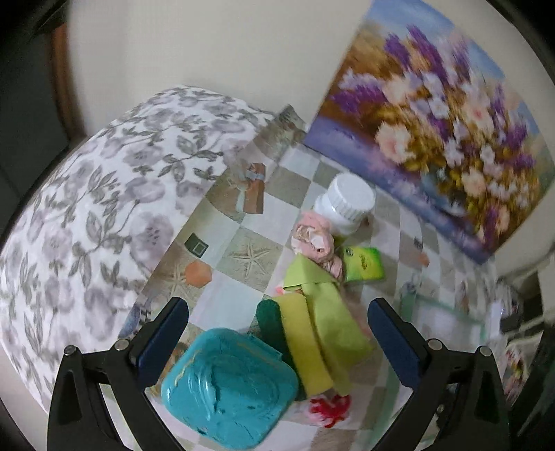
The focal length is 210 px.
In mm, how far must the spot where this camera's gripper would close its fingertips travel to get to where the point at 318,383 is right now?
84

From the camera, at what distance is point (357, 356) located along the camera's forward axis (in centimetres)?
16.7

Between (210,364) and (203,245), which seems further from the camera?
(203,245)

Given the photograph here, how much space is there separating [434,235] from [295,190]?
1.056ft

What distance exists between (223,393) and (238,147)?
0.337 metres

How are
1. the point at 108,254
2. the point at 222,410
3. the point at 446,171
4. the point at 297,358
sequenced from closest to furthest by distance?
1. the point at 222,410
2. the point at 297,358
3. the point at 108,254
4. the point at 446,171

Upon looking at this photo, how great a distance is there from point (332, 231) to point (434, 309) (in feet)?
0.801

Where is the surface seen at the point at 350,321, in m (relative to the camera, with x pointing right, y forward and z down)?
(0.068, 0.177, 0.076)

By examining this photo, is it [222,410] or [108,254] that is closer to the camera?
[222,410]

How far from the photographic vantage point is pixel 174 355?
0.571 feet

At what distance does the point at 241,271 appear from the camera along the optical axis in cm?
23.6

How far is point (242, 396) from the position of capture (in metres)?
0.107

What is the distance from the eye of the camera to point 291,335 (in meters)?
0.152

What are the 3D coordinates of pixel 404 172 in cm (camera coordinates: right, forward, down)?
(24.4, 33.9, -12.5)

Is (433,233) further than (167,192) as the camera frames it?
Yes

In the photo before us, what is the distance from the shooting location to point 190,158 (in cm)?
29.4

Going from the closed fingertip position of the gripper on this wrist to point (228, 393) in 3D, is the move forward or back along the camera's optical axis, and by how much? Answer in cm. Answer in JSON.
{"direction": "back", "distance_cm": 2.4}

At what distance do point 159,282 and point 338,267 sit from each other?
0.621 ft

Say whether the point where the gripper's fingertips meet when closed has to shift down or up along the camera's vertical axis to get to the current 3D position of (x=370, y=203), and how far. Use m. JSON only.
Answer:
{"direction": "up", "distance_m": 0.069}

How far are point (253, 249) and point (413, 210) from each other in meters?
0.349

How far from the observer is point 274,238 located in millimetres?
267

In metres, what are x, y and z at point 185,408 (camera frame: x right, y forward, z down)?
(-0.058, 0.094, 0.108)

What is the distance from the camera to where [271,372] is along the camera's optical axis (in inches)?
4.77

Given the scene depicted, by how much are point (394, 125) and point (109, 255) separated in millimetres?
469

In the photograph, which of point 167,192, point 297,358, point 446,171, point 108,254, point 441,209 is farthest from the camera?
point 441,209

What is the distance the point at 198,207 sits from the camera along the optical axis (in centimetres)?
23.2

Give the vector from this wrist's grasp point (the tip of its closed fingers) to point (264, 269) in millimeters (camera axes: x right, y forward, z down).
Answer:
(-14, 115, 1)
